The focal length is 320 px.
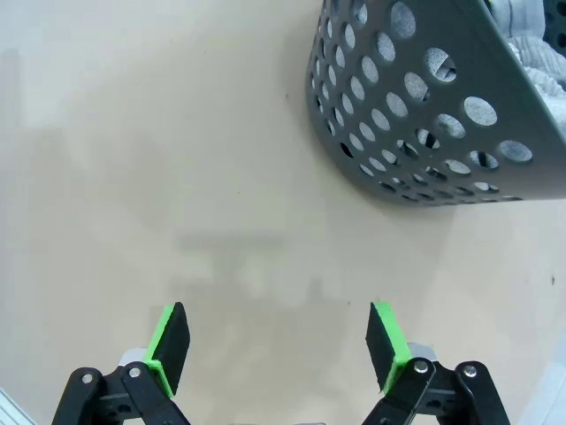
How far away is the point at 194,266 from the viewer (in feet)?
0.760

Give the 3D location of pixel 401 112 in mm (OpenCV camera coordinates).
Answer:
(56, -51, 138)

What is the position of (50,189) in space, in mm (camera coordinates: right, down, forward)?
(-193, -26, 216)

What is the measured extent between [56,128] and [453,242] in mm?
378

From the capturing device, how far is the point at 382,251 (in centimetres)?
26.1

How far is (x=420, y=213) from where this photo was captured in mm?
273

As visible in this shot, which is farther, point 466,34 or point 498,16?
point 498,16

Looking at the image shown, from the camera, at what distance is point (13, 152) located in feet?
0.693

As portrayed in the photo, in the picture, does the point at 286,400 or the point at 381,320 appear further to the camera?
the point at 286,400

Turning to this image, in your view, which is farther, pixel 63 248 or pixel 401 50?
pixel 63 248

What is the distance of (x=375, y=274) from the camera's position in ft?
0.844

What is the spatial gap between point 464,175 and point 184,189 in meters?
0.192

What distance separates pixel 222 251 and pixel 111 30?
24.1 centimetres

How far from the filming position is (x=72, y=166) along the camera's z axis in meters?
0.222

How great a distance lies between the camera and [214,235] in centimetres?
23.7

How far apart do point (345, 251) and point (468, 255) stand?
0.440ft

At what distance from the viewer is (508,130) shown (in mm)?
94

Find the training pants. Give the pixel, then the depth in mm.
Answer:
(529, 32), 166 mm
